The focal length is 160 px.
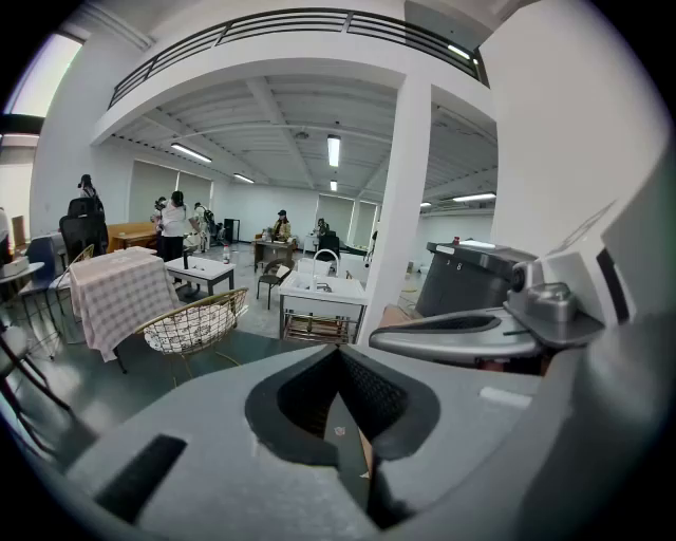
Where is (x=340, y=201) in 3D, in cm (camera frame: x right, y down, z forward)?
(6.5, -221.0, 512.6)

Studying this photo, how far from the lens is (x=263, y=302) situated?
2.367 m

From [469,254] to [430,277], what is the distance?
342 millimetres

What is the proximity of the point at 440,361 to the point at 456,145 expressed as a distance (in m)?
3.134

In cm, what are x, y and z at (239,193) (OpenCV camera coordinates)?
(-361.8, -266.9, 497.4)

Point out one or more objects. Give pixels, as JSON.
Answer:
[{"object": "table", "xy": [117, 296]}, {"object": "chair", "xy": [195, 322]}]

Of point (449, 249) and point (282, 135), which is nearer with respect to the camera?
point (449, 249)

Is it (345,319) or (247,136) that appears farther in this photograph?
(247,136)

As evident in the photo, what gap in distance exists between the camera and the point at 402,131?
0.899m

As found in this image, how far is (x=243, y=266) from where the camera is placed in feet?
12.056

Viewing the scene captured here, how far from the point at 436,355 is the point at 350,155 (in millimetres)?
3902

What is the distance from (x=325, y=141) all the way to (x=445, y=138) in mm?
2045

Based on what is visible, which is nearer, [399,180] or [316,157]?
[399,180]

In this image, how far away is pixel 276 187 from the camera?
4.962 m

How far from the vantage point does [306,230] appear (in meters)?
5.325

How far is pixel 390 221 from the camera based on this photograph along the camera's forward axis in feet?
3.405

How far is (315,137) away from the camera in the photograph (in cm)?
245.7

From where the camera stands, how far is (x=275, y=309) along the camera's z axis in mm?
2284
